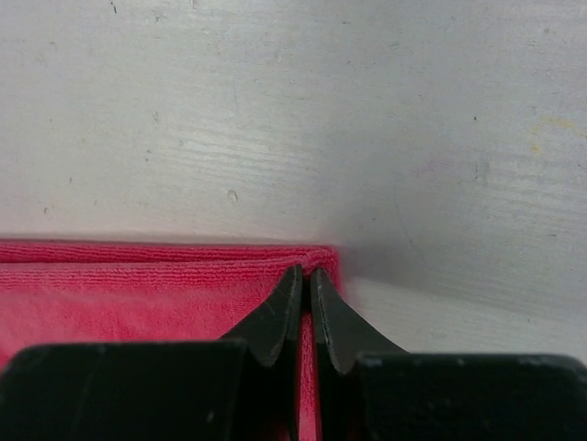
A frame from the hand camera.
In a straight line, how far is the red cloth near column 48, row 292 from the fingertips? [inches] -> 5.4 in
